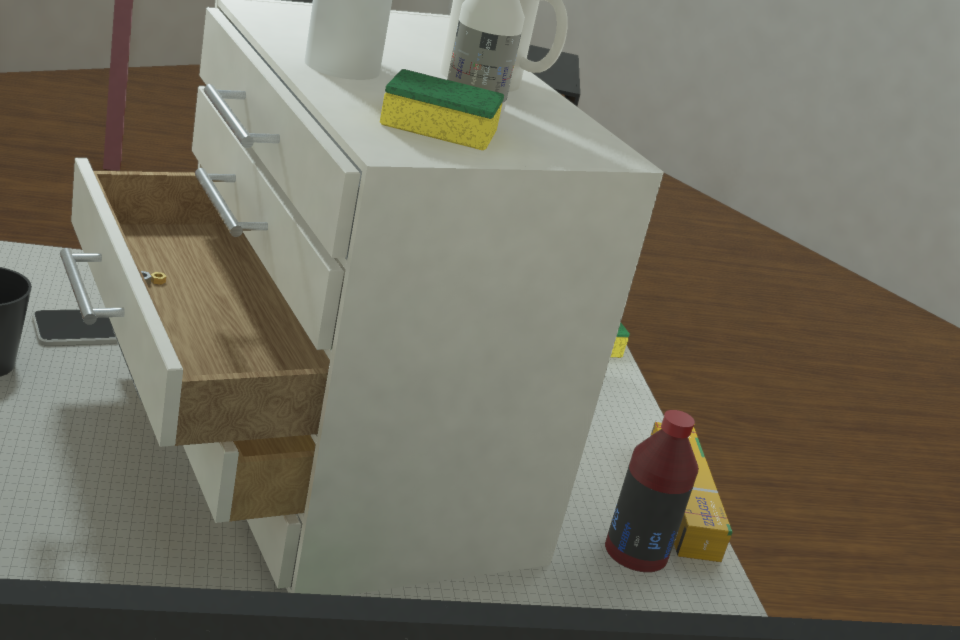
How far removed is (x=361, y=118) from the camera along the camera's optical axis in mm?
1011

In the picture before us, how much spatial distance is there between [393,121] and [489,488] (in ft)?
1.155

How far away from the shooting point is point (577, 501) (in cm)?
133.7

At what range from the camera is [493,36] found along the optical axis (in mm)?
1036

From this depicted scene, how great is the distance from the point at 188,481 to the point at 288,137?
1.276 ft

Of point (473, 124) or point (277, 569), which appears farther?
point (277, 569)

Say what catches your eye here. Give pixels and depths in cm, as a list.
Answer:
- sponge [441,109]: 99.0 cm

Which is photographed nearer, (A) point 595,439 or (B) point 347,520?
(B) point 347,520

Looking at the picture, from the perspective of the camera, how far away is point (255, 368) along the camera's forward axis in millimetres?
1106

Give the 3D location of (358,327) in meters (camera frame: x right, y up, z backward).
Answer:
(-0.096, -0.006, -0.987)

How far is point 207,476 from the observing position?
3.461ft

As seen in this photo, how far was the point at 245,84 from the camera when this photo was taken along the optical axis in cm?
113.6

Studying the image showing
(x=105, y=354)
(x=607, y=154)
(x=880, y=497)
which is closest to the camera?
(x=607, y=154)

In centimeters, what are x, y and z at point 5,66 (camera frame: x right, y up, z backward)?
(-155.9, 83.3, -409.2)

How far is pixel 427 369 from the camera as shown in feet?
3.408

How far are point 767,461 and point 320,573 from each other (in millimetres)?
1949

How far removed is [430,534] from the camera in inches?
44.76

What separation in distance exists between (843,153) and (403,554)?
10.563ft
